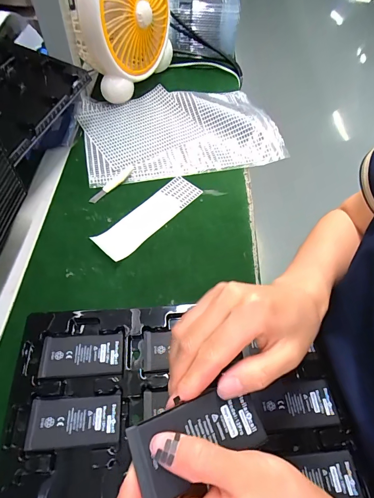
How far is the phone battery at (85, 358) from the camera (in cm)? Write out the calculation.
Opposite edges: (40, 358), (122, 353)
Physical size across the view ≈ 8.9 cm
Apparent size = √((122 - 40)² + (358 - 353)²) = 82 px
Focal length ≈ 320 px
Depth = focal length · physical size / apparent size = 320 · 8.9 / 82 = 34.7 cm
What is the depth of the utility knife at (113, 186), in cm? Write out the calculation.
Opposite edges: (90, 203), (133, 167)
Physical size across the view ≈ 8.7 cm
Apparent size = √((133 - 90)² + (203 - 167)²) = 56 px
Depth = focal length · physical size / apparent size = 320 · 8.7 / 56 = 49.7 cm
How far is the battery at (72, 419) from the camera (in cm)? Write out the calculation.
Opposite edges: (27, 425), (120, 420)
Physical size across the view ≈ 8.9 cm
Apparent size = √((120 - 27)² + (425 - 420)²) = 93 px
Depth = focal length · physical size / apparent size = 320 · 8.9 / 93 = 30.6 cm
